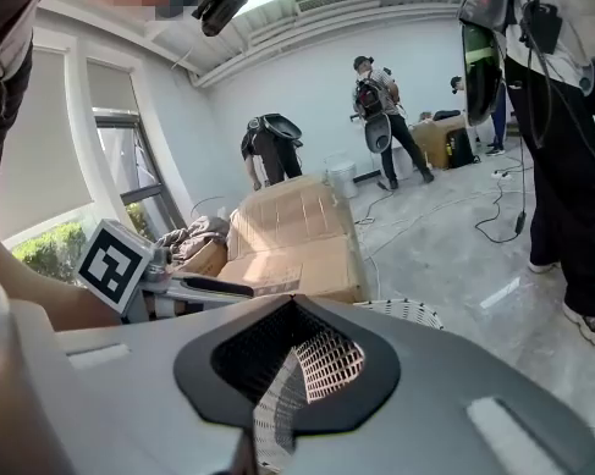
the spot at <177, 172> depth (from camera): 1.6 m.
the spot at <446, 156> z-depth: 1.9 m.
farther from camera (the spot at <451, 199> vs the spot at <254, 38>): The spot at <254, 38>.
